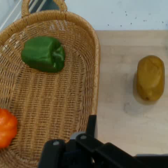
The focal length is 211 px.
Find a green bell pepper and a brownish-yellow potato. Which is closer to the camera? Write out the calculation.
Green bell pepper: at (43, 53), depth: about 43.6 cm
Brownish-yellow potato: at (150, 77), depth: about 38.0 cm
Compare the depths: 38.0 < 43.6
Closer to the camera: brownish-yellow potato
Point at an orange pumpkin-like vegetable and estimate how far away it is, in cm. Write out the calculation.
Position in the image: (1, 127)
Edges: (4, 109), (4, 147)
Size in pixels = 147 - 109 = 38 px
True size: about 7.1 cm
Depth = focal length * true size / size in pixels = 211 * 7.1 / 38 = 39.4 cm
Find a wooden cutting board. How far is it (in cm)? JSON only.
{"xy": [131, 115], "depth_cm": 41.2}
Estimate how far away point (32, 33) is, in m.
0.52
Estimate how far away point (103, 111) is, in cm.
42.7
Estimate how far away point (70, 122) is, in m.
0.42
